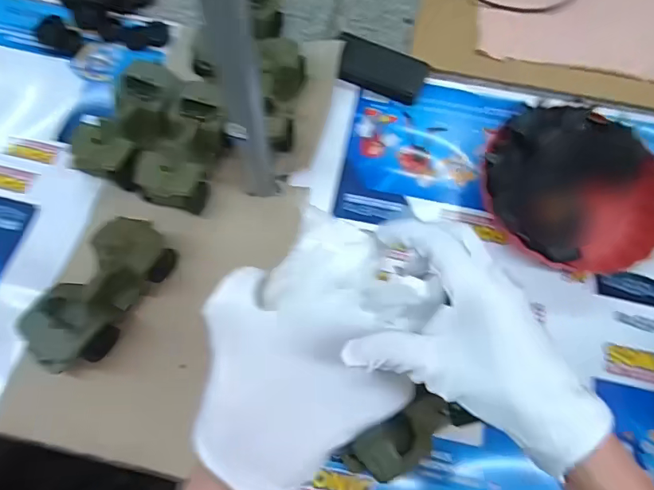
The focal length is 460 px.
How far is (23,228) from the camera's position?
0.60 meters

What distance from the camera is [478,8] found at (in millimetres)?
754

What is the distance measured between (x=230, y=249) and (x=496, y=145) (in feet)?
1.27

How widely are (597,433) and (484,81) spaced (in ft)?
1.92

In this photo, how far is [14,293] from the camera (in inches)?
22.82

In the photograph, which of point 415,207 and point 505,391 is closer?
point 505,391

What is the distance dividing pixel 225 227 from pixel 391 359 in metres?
0.42

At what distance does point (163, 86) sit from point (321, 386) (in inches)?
19.89

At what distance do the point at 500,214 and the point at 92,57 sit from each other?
0.65m

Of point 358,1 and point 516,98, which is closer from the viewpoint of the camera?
point 516,98

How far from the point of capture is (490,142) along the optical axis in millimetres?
616

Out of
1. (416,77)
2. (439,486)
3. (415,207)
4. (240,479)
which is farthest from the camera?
(416,77)

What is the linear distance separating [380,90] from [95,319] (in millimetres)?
497

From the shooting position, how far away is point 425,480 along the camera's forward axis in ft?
1.66

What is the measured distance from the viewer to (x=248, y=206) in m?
0.63

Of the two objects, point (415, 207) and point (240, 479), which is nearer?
point (240, 479)

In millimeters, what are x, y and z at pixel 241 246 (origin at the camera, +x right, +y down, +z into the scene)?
(-118, 3, 632)

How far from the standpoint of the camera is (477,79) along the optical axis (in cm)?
69.7

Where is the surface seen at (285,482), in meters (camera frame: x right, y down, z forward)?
(-0.025, 0.145, 0.278)

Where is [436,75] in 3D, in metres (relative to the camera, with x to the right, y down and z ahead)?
(0.166, -0.256, 0.689)

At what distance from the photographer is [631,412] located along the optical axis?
532mm

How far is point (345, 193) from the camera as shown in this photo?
635 millimetres

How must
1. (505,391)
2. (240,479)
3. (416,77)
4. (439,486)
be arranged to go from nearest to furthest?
(505,391)
(240,479)
(439,486)
(416,77)
